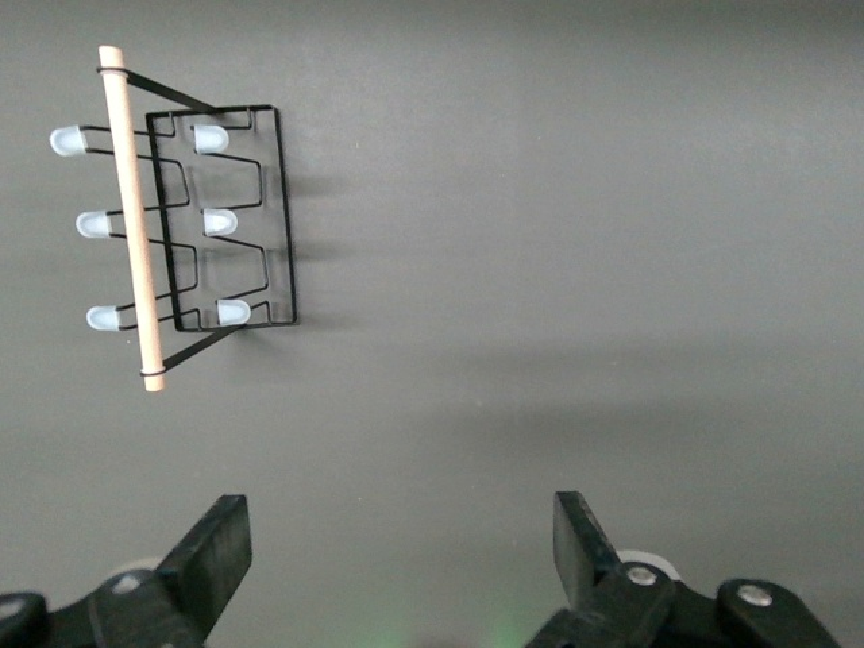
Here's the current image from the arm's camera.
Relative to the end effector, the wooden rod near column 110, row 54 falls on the left.
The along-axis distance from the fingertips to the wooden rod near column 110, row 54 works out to 18.1 cm.
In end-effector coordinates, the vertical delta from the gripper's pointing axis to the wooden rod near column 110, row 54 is 22.0 cm up.
